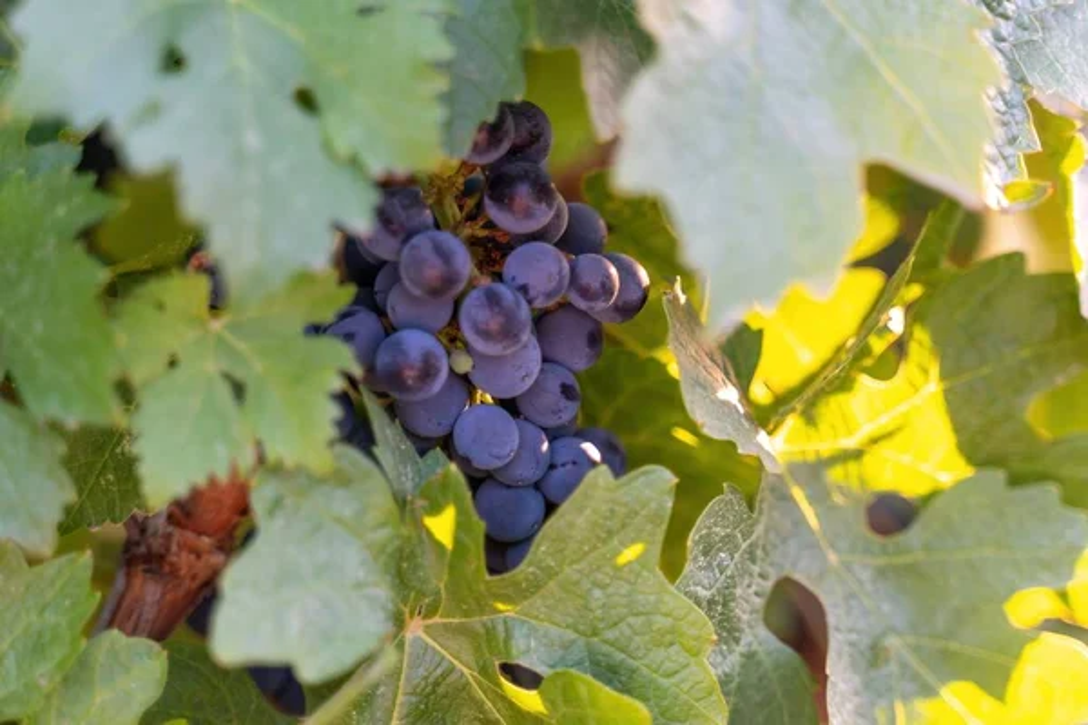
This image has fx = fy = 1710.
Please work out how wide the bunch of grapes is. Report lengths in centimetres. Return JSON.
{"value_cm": 7.1}
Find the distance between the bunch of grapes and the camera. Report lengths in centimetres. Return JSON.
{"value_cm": 35.4}
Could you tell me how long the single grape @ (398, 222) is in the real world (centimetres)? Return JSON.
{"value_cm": 1.6}
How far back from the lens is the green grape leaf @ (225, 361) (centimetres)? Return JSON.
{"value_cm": 31.4}
